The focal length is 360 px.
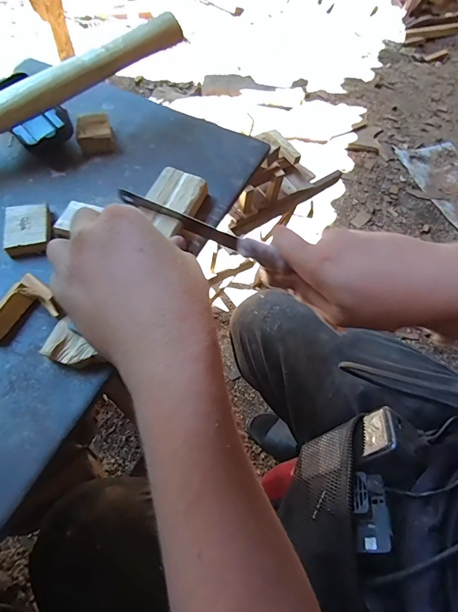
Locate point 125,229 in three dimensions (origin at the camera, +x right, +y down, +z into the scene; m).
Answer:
(-0.059, -0.044, 0.204)

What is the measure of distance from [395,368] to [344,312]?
235 millimetres

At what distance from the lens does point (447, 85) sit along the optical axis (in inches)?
77.68

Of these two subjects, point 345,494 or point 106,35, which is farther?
point 106,35

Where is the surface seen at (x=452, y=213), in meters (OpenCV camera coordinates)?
(0.909, -0.375, 1.449)

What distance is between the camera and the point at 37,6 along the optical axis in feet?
4.598

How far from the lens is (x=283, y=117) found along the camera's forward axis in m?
1.632

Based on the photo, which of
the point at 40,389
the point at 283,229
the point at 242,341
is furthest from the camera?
the point at 242,341

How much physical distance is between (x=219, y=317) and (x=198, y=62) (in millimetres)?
1667

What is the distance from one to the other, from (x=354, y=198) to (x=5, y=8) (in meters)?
2.249

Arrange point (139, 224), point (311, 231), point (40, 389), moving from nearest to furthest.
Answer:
point (139, 224)
point (40, 389)
point (311, 231)

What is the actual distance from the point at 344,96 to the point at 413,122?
365 millimetres

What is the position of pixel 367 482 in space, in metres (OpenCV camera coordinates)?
(0.135, 0.172, 0.348)

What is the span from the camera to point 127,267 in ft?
0.640

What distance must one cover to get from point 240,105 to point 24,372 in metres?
1.744

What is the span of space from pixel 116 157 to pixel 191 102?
1523mm

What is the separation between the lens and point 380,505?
0.337m

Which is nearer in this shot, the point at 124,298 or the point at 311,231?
the point at 124,298

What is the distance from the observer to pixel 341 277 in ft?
0.824

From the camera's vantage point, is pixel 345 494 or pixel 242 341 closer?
pixel 345 494

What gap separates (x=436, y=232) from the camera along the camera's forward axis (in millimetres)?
1396

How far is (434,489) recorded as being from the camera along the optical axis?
1.053 ft

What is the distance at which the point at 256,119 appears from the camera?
163.0cm
